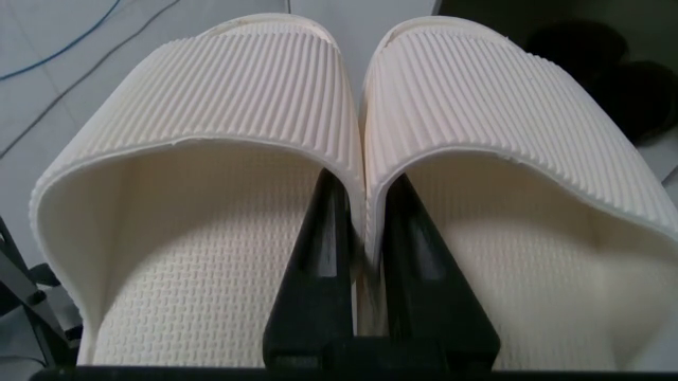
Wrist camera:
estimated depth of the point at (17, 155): 87.9 cm.
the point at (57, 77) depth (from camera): 100.0 cm.
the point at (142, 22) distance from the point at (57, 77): 30.9 cm.
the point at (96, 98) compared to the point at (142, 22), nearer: The point at (96, 98).
